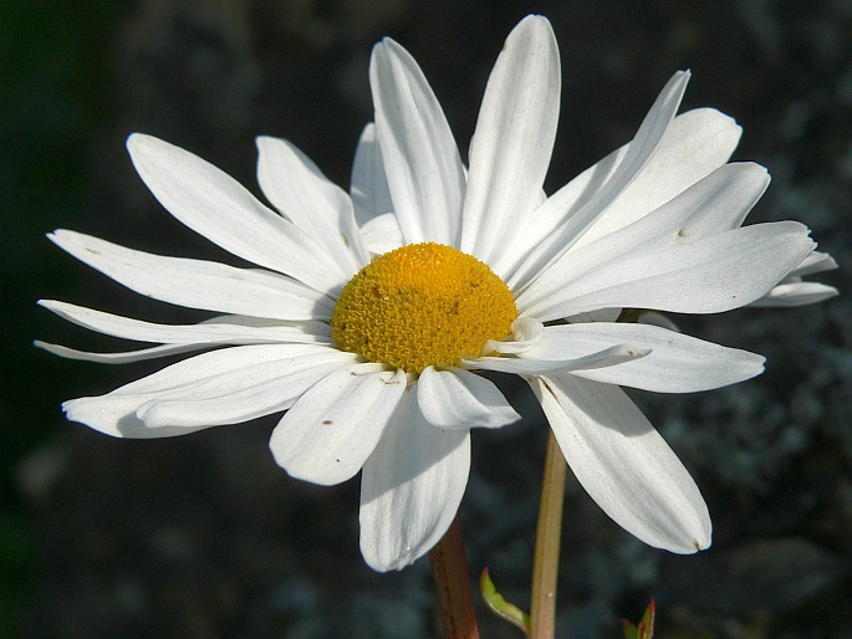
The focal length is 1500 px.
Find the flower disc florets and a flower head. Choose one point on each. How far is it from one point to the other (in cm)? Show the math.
Flower disc florets: at (423, 307), depth ≈ 13.3 cm
Flower head: at (452, 296), depth ≈ 13.3 cm
Offset across the image ≈ 0.3 cm
Depth offset = 13.3 - 13.3 = 0.0 cm
Straight-line distance = sqrt(offset across the image^2 + depth offset^2) = sqrt(0.3^2 + 0.0^2) = 0.3 cm
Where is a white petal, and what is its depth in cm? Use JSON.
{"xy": [190, 332], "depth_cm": 12.8}
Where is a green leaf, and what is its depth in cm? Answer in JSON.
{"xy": [503, 604], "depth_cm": 12.5}
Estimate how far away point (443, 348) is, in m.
0.130
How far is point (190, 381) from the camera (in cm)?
12.7
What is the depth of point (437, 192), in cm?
14.9
